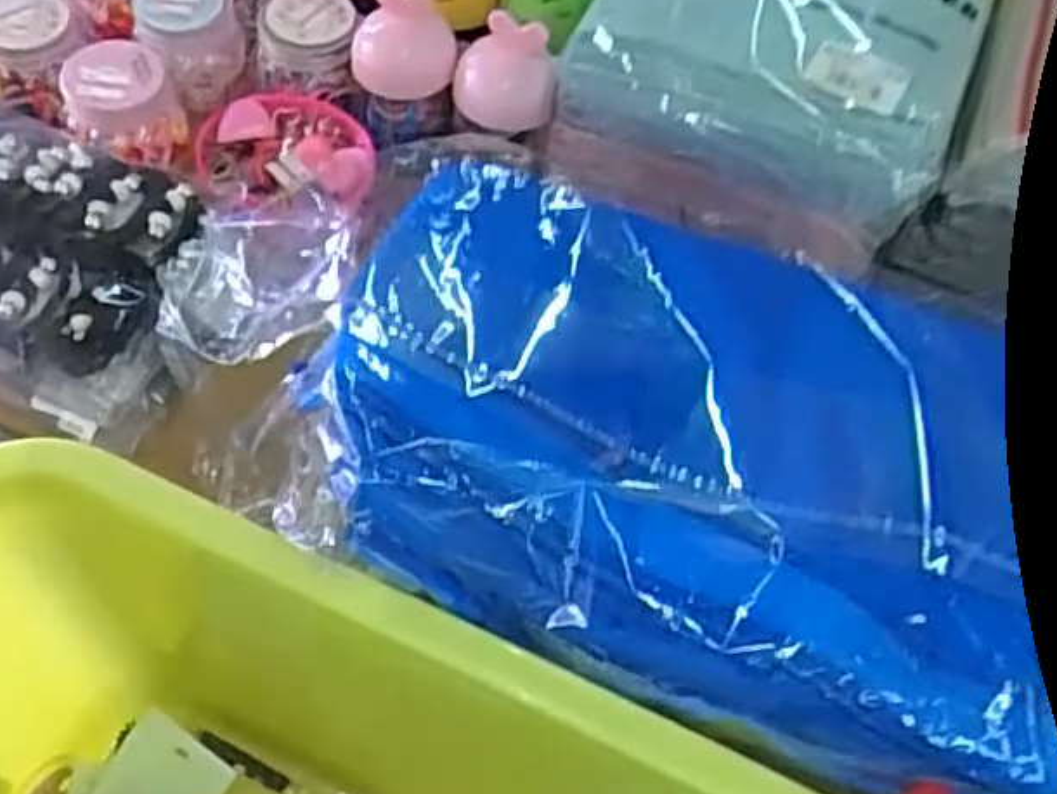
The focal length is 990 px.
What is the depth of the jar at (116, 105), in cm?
51.5
